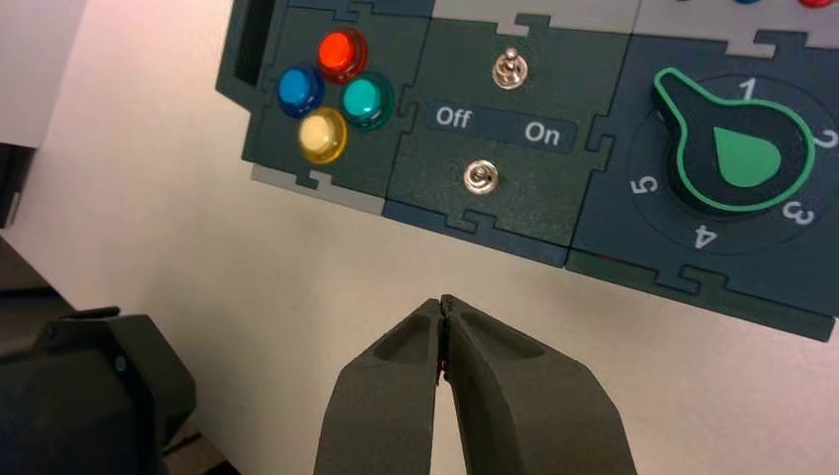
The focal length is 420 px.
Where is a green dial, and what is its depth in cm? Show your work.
Pixel: (736, 148)
Edge pixels: (704, 209), (741, 100)
Size in the image = √((741 − 704)² + (209 − 100)²) = 115 px
True size ≈ 4.2 cm
Depth = focal length × true size ÷ size in the image = 420 × 4.2 ÷ 115 = 15.3 cm
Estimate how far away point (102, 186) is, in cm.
47.0
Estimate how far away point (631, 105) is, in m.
0.187
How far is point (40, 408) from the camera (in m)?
0.237
